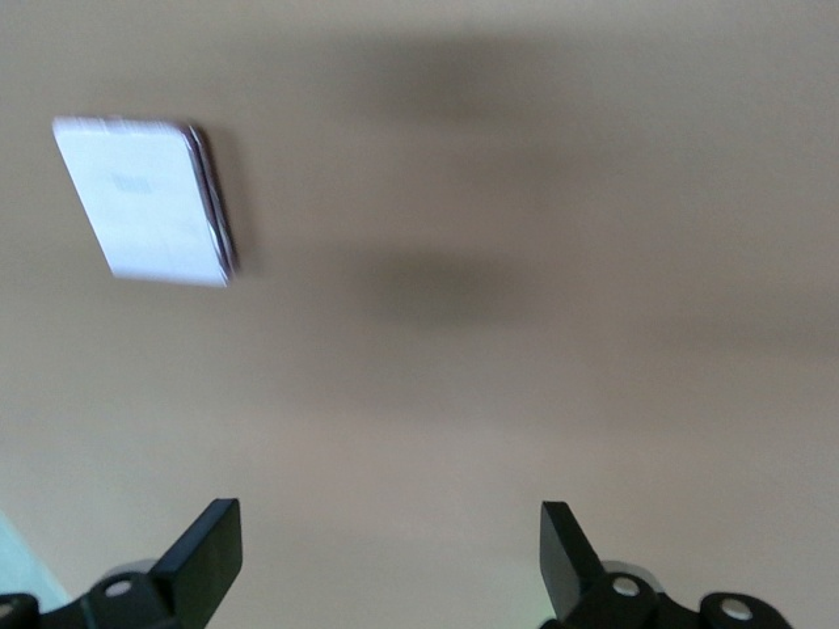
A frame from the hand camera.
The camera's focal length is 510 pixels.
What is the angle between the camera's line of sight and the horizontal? 56°
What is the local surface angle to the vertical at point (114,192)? 89°
